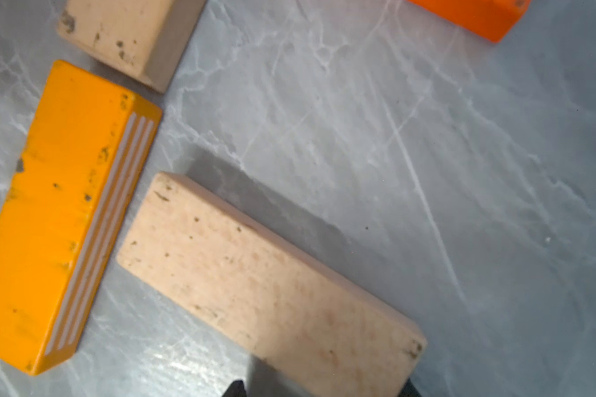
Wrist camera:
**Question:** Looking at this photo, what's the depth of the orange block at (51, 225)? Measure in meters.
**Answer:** 0.090

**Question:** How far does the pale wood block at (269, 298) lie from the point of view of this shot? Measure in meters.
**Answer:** 0.085

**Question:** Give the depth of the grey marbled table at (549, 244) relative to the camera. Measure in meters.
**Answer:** 0.093

